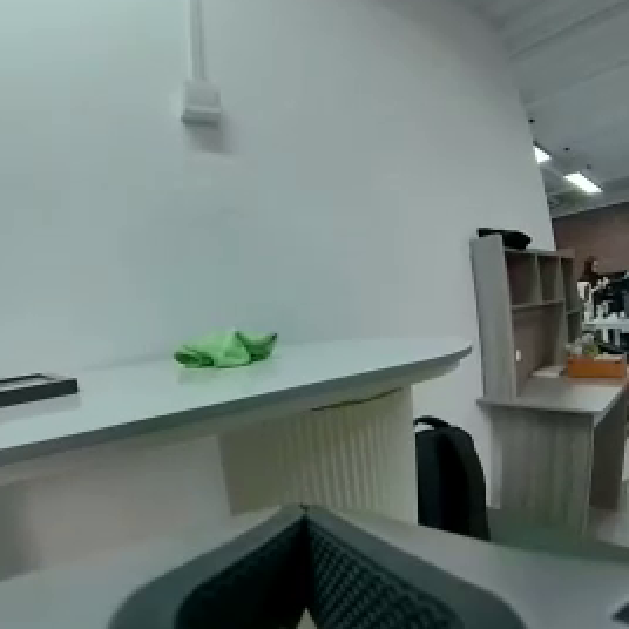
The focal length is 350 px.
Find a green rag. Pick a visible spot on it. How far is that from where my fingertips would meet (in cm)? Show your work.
Where the fingertips would meet: pixel (320, 498), depth ~ 11.0 cm
Green rag: pixel (219, 350), depth ~ 43.4 cm
Ahead = object depth - fingertip depth = 43.4 - 11.0 = 32.4 cm
Right of the fingertips ~ -10.4 cm
Down from the fingertips ~ -3.5 cm
Straight-line distance = sqrt(ahead**2 + right**2 + down**2) = sqrt(32.4**2 + (-10.4)**2 + (-3.5)**2) = 34.2 cm
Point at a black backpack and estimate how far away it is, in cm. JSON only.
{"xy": [449, 472], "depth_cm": 81.2}
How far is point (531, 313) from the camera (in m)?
1.46
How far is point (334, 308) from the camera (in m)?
0.89
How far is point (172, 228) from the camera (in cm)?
69.8
